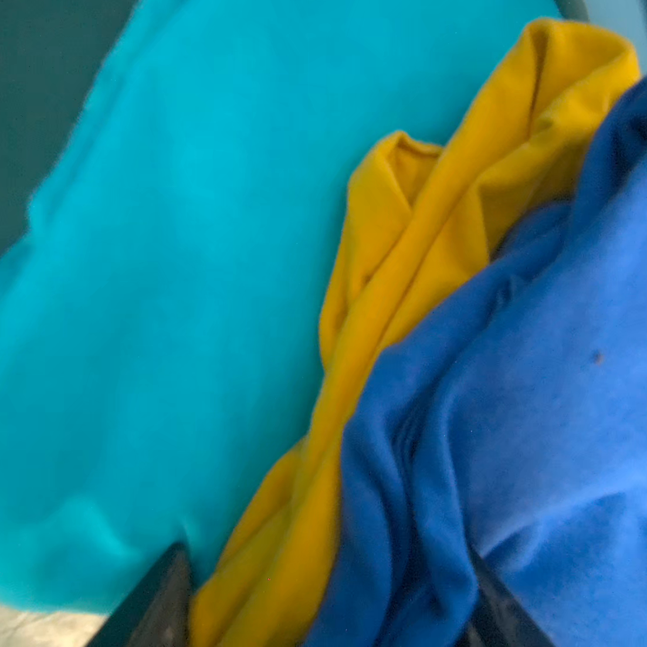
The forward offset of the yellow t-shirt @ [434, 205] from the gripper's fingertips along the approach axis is 1.4 inches.
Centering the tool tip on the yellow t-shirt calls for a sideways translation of 1.1 inches right.
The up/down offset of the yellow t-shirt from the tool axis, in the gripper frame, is 2.5 inches up.
